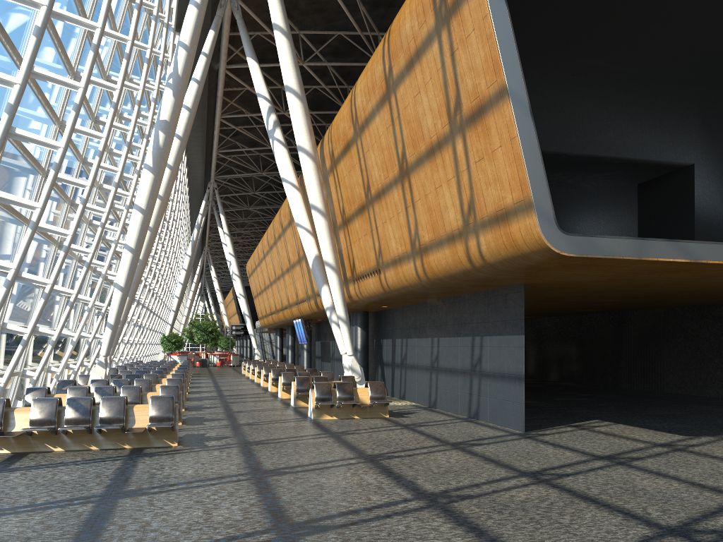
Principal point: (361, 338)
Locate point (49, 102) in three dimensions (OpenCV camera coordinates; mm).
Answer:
(-6107, -4613, 12168)

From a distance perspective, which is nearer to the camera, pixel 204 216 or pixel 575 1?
pixel 575 1

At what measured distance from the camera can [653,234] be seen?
17959mm

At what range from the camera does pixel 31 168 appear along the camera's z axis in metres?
12.4

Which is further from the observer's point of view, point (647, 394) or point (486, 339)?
point (647, 394)

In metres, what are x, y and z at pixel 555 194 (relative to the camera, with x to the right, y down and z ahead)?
(5.58, -4.15, 17.92)

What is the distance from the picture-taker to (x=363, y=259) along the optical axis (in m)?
17.2

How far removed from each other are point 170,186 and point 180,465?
44.8ft

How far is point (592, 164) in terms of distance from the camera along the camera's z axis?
16612 millimetres

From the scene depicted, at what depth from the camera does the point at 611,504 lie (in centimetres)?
696

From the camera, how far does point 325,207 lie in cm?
1851

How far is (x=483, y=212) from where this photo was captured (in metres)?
10.1

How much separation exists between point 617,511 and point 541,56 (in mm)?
11252

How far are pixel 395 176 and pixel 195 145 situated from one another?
93.1 ft

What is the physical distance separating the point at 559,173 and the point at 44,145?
13.0 m

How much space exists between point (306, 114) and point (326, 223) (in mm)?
3117

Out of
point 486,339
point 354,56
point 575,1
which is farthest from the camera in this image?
point 354,56

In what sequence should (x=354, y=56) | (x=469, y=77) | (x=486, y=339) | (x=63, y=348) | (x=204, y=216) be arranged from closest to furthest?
(x=469, y=77), (x=486, y=339), (x=63, y=348), (x=354, y=56), (x=204, y=216)

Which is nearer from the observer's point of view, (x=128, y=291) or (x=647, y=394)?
(x=128, y=291)

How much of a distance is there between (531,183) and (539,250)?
0.97m

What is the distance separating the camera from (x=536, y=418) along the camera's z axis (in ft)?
49.7

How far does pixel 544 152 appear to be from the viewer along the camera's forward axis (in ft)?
51.1

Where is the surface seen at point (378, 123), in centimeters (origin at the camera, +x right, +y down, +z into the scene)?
(38, -467, 1352)
